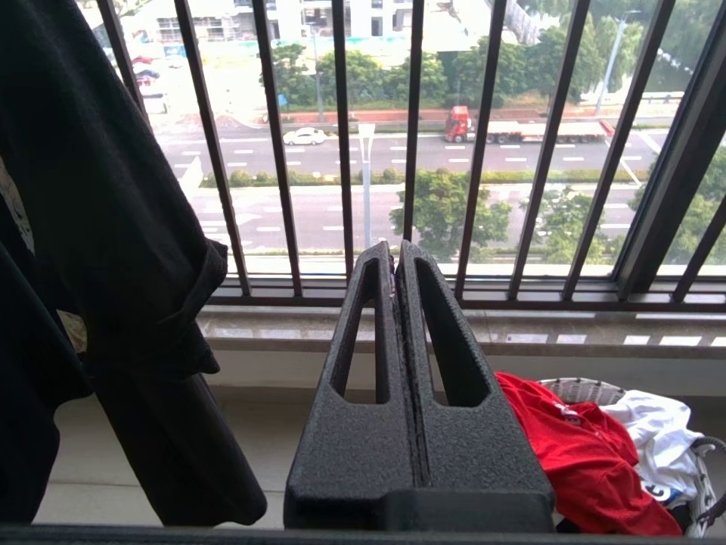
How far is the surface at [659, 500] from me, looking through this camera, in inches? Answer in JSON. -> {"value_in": 31.5}
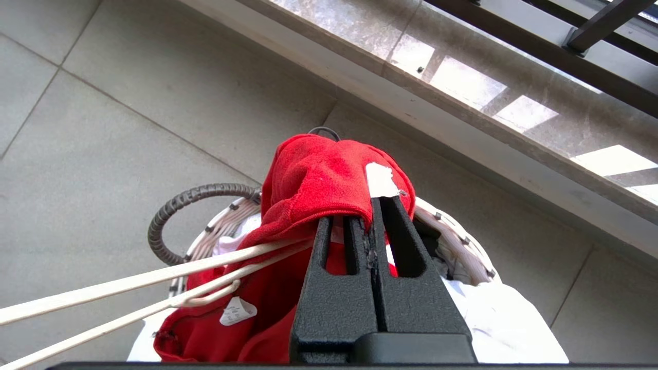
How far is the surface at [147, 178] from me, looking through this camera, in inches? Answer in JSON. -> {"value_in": 28.7}
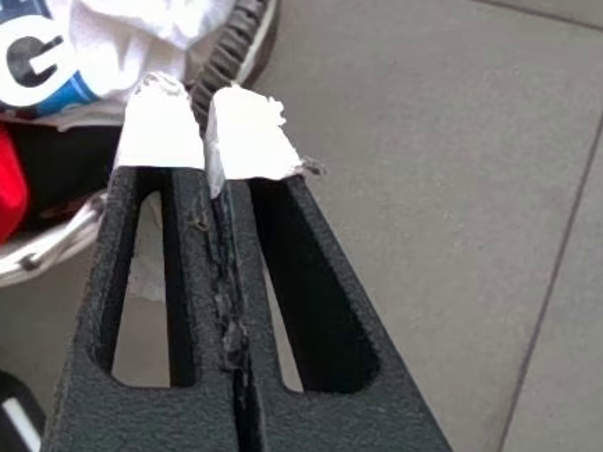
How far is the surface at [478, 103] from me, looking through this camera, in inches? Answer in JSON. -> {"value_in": 28.4}
